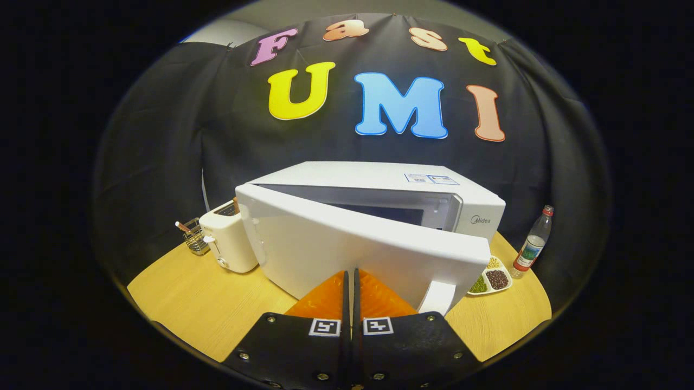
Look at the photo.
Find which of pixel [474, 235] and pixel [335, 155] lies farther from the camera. Pixel [335, 155].
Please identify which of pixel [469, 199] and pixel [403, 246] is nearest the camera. Pixel [403, 246].
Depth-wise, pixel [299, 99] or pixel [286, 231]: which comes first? Pixel [286, 231].
